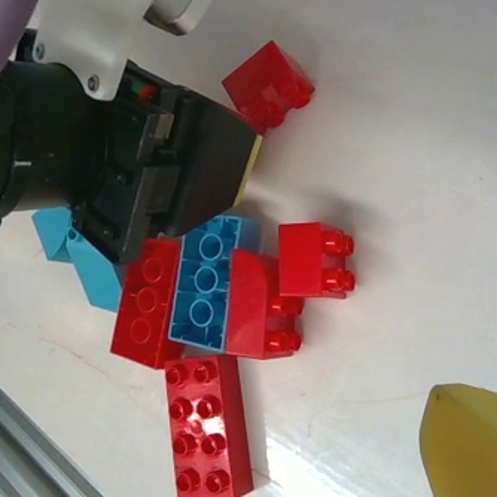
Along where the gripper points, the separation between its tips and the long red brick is 0.128 m.
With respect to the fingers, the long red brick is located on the right.
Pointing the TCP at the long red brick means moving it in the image down.
